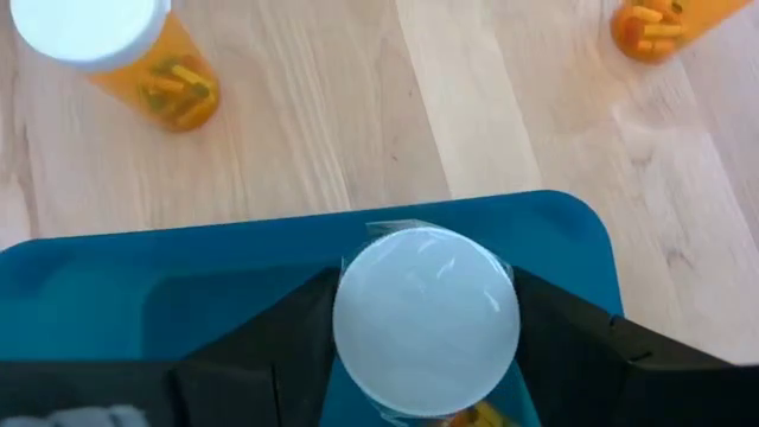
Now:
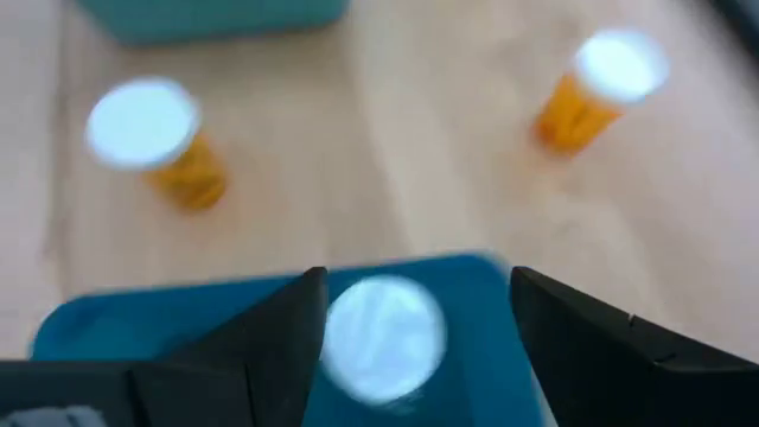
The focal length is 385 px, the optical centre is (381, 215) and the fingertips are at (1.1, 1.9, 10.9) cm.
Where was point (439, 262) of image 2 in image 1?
[499, 201]
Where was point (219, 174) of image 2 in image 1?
[210, 85]
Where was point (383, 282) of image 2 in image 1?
[425, 229]
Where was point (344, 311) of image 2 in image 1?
[374, 265]
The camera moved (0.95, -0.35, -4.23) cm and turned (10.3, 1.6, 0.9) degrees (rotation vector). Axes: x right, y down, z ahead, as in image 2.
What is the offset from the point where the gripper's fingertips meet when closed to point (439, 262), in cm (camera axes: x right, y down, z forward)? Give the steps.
In image 1: (499, 201)
Lens distortion: small
Corrected for the turn = (499, 201) rotated by (-10.3, -1.6, -0.9) degrees = (489, 269)
Shift in x = 489 − 439 = 50 px
Pixels from centre = 489 − 381 = 108 px
Depth = (focal length × move right − pixels from centre × move ahead) ÷ shift = (385 × 0.95 − 108 × (-4.23)) ÷ 50 = (365.75 − (-456.84)) ÷ 50 = 822.59 ÷ 50 = 16.5 cm
Right of the camera = (x − centre x) × depth ÷ focal length = (439 − 381) × 16.5 ÷ 385 = 2.5 cm
Down from the camera = (y − centre y) × depth ÷ focal length = (262 − 215) × 16.5 ÷ 385 = 2.0 cm
Offset = (right, down, depth) − fingertips = (2.5, 2.0, 16.5) − (1.1, 1.9, 10.9) = (1.4, 0.1, 5.6) cm
Between the fingers? no
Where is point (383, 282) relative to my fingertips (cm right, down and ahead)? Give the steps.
In image 1: (425, 229)
Lens distortion: small
Corrected for the turn = (425, 229) rotated by (-10.3, -1.6, -0.9) degrees = (416, 299)
Shift in x = 416 − 383 = 33 px
Pixels from centre = 416 − 381 = 35 px
Depth = (focal length × move right − pixels from centre × move ahead) ÷ shift = (385 × 0.95 − 35 × (-4.23)) ÷ 33 = (365.75 − (-148.05)) ÷ 33 = 513.8 ÷ 33 = 15.6 cm
Right of the camera = (x − centre x) × depth ÷ focal length = (383 − 381) × 15.6 ÷ 385 = 0.1 cm
Down from the camera = (y − centre y) × depth ÷ focal length = (282 − 215) × 15.6 ÷ 385 = 2.7 cm
Offset = (right, down, depth) − fingertips = (0.1, 2.7, 15.6) − (1.1, 1.9, 10.9) = (-1.0, 0.8, 4.7) cm
Between the fingers? no
